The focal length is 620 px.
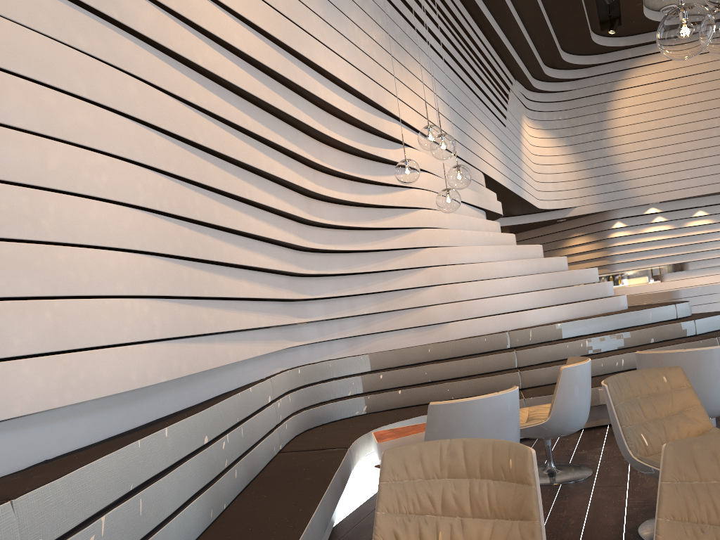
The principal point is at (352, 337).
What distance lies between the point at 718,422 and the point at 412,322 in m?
2.65

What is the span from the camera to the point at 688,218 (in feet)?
43.1

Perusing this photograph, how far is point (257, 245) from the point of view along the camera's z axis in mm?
3778

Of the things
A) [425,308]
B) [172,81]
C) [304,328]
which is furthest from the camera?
[425,308]

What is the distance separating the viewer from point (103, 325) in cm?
222

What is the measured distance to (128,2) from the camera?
2504 mm

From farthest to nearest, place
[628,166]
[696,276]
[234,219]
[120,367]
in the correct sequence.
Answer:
[696,276], [628,166], [234,219], [120,367]

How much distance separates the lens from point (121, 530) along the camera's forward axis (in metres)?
2.06

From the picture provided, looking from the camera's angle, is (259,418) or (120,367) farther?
(259,418)

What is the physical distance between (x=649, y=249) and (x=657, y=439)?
11379 mm

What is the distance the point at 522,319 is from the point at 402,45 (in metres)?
2.83

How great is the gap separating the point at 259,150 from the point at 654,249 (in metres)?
11.9

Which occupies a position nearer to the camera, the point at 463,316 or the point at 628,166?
the point at 463,316

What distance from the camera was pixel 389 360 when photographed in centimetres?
568

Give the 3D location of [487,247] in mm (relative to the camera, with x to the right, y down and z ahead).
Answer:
(1402, -935, 6447)

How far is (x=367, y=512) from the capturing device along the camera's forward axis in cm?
396

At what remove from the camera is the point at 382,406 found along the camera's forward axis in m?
5.55

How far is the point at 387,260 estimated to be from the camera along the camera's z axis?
18.1 feet

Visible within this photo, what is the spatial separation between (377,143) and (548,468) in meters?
2.85

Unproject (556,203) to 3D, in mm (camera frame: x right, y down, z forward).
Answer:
(4148, -2719, 12623)

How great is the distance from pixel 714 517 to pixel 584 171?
1219 centimetres

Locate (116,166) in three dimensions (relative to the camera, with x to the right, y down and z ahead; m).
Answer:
(-0.91, -0.65, 2.38)

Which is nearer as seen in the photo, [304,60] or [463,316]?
[304,60]
